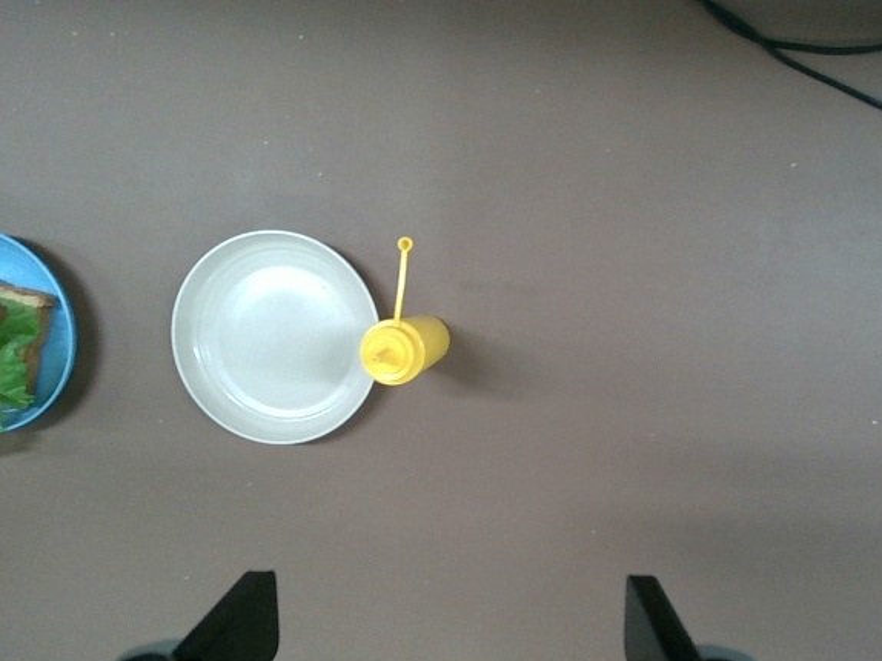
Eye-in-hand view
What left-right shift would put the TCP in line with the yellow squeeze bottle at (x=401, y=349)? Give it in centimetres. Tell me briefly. Something like 5.3 cm to the left.
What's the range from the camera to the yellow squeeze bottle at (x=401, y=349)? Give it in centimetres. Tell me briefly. I'd say 42.4 cm.
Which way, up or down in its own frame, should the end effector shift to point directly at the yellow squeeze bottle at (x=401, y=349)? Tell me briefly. You'd move up.
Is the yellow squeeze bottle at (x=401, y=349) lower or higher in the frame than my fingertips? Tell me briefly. In the frame, the yellow squeeze bottle at (x=401, y=349) appears higher than the fingertips.
